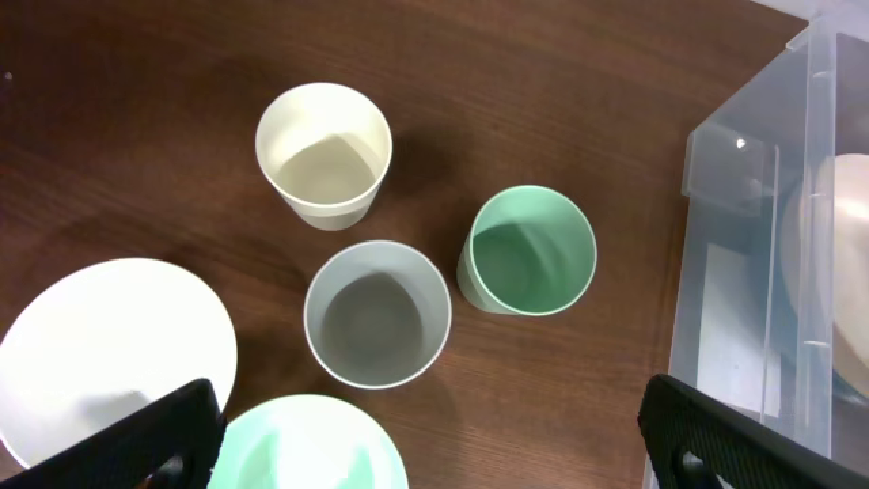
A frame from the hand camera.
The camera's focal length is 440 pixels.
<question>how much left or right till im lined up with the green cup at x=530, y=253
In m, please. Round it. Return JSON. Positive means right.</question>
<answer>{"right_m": 0.07}</answer>
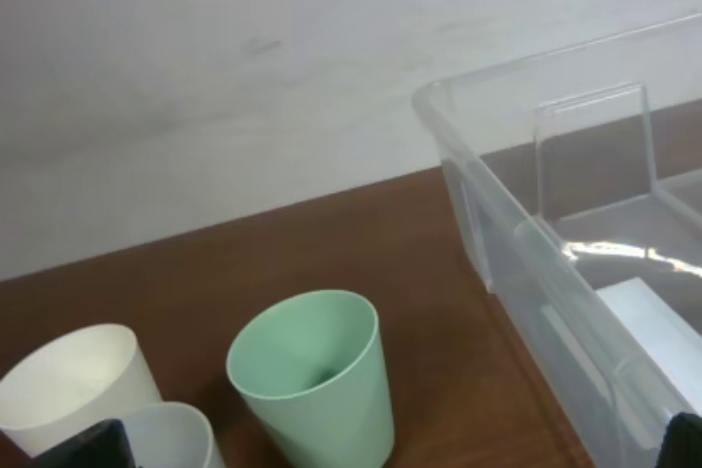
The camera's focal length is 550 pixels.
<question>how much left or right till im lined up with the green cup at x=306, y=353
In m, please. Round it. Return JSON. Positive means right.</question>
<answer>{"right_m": -0.06}</answer>
